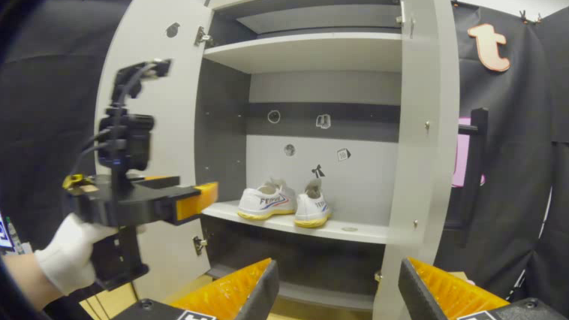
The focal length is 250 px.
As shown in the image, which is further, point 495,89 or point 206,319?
point 495,89

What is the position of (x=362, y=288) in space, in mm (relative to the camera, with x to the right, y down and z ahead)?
(218, 442, 605)

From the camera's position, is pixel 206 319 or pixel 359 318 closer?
pixel 206 319

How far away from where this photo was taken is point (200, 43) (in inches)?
20.60

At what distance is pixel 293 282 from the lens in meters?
0.66

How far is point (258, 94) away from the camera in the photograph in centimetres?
79.6

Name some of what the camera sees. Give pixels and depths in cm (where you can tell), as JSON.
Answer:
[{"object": "heel-on shoe", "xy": [312, 207], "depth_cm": 50.3}, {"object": "pink sheet", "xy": [462, 158]}]

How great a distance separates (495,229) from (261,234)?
0.98m

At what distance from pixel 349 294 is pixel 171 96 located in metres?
0.75

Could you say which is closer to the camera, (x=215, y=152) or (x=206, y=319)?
(x=206, y=319)

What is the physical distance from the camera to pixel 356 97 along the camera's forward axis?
0.67 metres

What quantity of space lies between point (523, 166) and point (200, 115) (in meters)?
1.18

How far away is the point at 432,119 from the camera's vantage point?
168mm

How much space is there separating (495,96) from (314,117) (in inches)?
29.23

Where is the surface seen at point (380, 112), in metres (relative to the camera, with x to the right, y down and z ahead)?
(0.274, -0.161, 0.646)

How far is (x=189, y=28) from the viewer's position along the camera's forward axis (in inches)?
18.53

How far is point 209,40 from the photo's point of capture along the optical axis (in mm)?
542

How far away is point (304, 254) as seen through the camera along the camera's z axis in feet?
2.51
